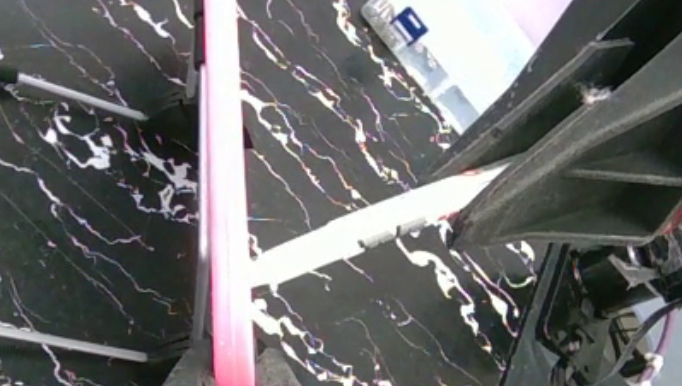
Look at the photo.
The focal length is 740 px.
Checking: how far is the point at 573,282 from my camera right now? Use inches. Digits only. 26.3
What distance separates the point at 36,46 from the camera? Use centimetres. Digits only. 42.2
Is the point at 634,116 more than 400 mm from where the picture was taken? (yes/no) No.
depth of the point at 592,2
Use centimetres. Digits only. 22.5
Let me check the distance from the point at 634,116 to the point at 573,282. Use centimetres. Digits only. 48.8
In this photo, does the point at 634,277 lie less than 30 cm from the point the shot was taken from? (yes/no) No.
